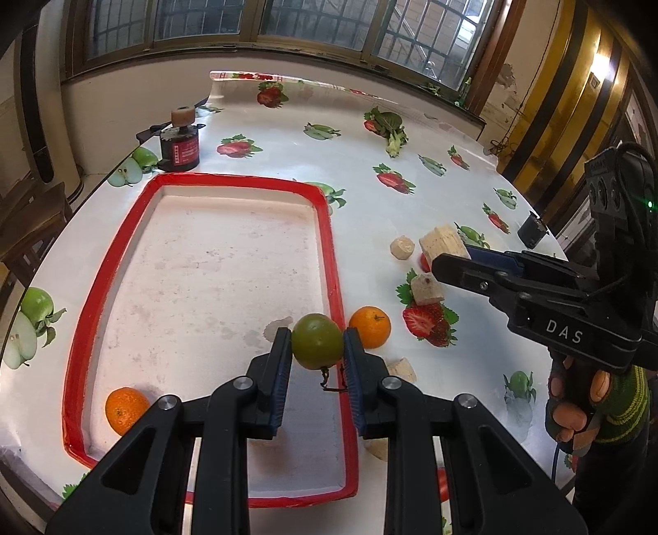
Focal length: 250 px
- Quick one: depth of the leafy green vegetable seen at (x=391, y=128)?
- 51.7 centimetres
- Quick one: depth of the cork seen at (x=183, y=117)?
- 24.9 centimetres
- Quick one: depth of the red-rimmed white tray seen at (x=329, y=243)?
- 23.9 centimetres
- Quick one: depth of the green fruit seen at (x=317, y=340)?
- 11.3 centimetres
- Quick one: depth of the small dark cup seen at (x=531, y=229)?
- 39.8 centimetres
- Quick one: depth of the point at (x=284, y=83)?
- 47.7 centimetres
